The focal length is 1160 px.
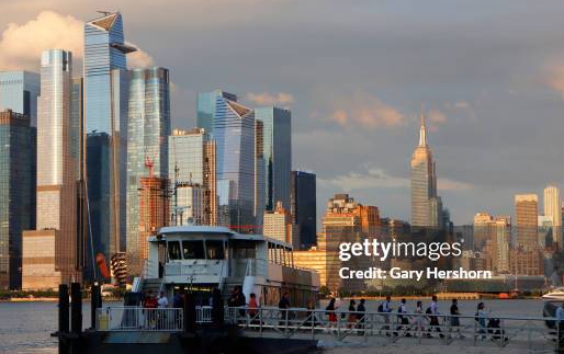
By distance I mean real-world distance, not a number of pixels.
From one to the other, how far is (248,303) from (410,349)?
95.5 ft

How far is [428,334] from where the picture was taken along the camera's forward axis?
48591mm

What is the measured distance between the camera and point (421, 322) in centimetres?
4934

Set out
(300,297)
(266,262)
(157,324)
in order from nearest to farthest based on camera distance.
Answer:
(157,324) < (266,262) < (300,297)

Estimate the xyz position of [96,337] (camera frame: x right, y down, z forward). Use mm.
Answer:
(-7452, 6420, 46180)

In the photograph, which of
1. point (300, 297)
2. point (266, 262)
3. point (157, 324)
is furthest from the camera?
point (300, 297)

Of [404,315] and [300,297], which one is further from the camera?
[300,297]

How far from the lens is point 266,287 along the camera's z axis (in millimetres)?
54851

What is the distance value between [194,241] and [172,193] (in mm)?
13406

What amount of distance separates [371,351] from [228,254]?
858 inches

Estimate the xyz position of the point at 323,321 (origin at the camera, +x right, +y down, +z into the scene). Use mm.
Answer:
(1733, 6103, 48690)

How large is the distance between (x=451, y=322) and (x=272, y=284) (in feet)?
34.6

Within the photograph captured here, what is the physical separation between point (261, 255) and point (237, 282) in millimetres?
2750

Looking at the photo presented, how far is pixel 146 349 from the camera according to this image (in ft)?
151

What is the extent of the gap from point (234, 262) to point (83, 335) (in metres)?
10.5

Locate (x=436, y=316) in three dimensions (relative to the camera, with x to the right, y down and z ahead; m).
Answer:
(6.37, 5.76, 47.85)

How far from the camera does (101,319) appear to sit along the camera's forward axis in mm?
47000

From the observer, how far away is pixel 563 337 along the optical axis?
1894 inches

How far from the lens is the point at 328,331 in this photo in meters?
50.6

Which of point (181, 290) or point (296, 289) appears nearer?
point (181, 290)

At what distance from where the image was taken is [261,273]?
54699mm

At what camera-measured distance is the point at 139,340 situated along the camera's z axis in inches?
1803
